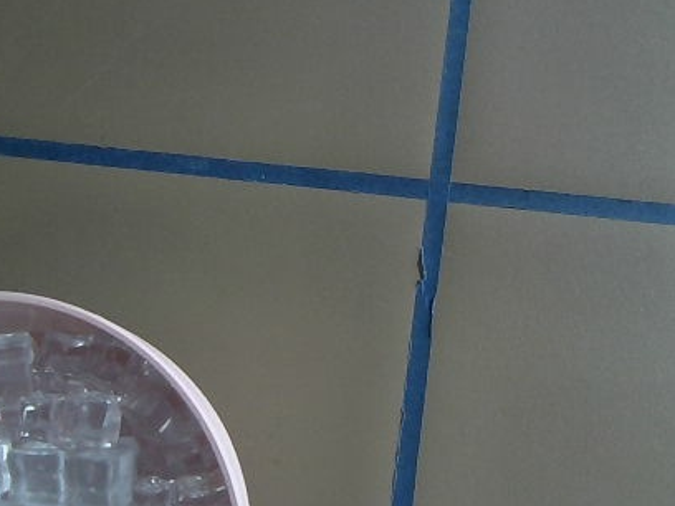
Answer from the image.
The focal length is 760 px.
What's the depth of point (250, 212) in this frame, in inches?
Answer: Close to 15.2 in.
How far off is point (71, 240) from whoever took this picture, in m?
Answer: Around 0.398 m.
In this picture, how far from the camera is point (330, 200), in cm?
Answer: 38.2 cm or so.
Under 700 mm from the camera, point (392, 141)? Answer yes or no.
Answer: Yes.
